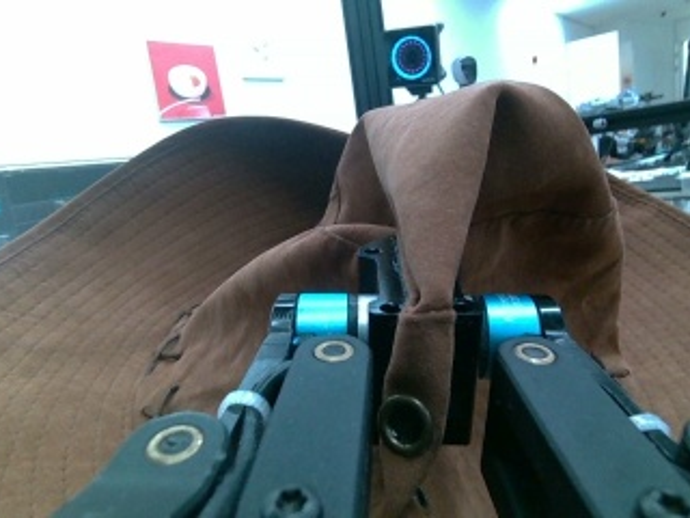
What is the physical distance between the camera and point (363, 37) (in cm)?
127.4

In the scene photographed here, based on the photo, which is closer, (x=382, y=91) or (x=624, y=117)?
(x=624, y=117)

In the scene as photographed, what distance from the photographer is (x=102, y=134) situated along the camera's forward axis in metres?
2.902

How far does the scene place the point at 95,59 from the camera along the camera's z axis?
285.2 centimetres

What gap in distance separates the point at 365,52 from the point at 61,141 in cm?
226.2

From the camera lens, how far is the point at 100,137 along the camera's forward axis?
9.505ft

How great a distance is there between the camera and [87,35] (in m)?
2.815

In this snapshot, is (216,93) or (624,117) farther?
(216,93)

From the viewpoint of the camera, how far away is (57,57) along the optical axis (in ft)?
8.904

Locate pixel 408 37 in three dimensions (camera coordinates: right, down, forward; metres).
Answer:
(0.158, -0.547, 1.150)

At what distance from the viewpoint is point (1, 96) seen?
100.26 inches

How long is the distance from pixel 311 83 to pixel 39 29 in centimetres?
192.5

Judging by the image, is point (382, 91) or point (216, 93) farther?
point (216, 93)

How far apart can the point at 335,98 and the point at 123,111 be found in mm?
1779

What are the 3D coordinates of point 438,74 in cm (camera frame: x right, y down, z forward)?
(22.7, -44.5, 112.1)

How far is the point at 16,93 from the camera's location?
2595mm

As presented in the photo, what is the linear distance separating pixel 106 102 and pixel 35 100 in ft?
1.230
